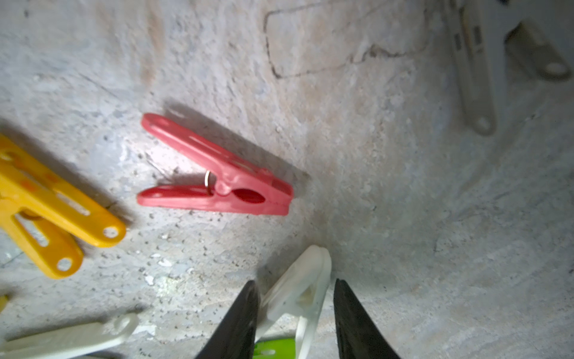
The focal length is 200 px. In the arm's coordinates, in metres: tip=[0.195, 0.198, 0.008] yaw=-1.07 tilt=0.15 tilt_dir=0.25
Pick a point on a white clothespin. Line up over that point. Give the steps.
White clothespin: at (301, 291)
Where the gripper would land: (292, 292)
Gap right in the image ≈ 0.004 m
Gap up in the image ≈ 0.003 m
Image right, in the arm's axes = (cos(yaw), sin(yaw)) = (cos(-1.07), sin(-1.07)) = (0.480, -0.877)
Image up, in the arm's axes = (-sin(yaw), cos(yaw)) = (0.877, 0.480)
Move = gap right · image right + gap up · image up = 0.004 · (0.480, -0.877) + 0.003 · (0.877, 0.480) = (0.005, -0.002) m
Target = tip + move = (0.195, 0.198) + (0.005, -0.002) = (0.200, 0.196) m
Length of the move = √(0.005² + (-0.002)²) = 0.005 m
Lined up before moving (within 0.02 m)? 0.005 < 0.02, so yes
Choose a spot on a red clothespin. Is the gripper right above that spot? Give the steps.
Red clothespin: at (223, 183)
Where the gripper would land: (292, 292)
Gap right in the image ≈ -0.024 m
Gap up in the image ≈ 0.053 m
Image right, in the arm's axes = (cos(yaw), sin(yaw)) = (cos(-1.07), sin(-1.07)) = (0.480, -0.877)
Image up, in the arm's axes = (-sin(yaw), cos(yaw)) = (0.877, 0.480)
Move = gap right · image right + gap up · image up = -0.024 · (0.480, -0.877) + 0.053 · (0.877, 0.480) = (0.035, 0.046) m
Target = tip + move = (0.195, 0.198) + (0.035, 0.046) = (0.230, 0.244) m
Length of the move = √(0.035² + 0.046²) = 0.058 m
Lined up (within 0.02 m)? 0.058 ≥ 0.02, so no
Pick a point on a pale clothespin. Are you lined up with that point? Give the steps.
Pale clothespin: at (474, 62)
Where the gripper would land: (292, 292)
Gap right in the image ≈ 0.062 m
Gap up in the image ≈ 0.091 m
Image right, in the arm's axes = (cos(yaw), sin(yaw)) = (cos(-1.07), sin(-1.07)) = (0.480, -0.877)
Image up, in the arm's axes = (-sin(yaw), cos(yaw)) = (0.877, 0.480)
Move = gap right · image right + gap up · image up = 0.062 · (0.480, -0.877) + 0.091 · (0.877, 0.480) = (0.110, -0.011) m
Target = tip + move = (0.195, 0.198) + (0.110, -0.011) = (0.305, 0.187) m
Length of the move = √(0.110² + (-0.011)²) = 0.111 m
Lined up (within 0.02 m)? 0.111 ≥ 0.02, so no
